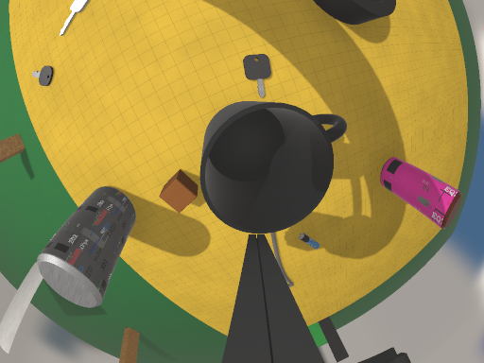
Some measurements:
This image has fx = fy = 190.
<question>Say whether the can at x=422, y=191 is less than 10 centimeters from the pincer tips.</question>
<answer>no</answer>
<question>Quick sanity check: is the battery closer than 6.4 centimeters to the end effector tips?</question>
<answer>no</answer>
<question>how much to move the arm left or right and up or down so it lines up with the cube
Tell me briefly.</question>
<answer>Slide 7.1 centimeters left and 2.8 centimeters up.</answer>
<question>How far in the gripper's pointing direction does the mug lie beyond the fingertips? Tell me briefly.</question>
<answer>Around 7.3 centimeters to go.</answer>
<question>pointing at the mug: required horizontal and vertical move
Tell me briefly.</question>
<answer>The offset is 1.6 centimeters right and 4.4 centimeters up.</answer>
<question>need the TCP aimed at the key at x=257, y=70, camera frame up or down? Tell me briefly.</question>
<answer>In the picture, up.</answer>
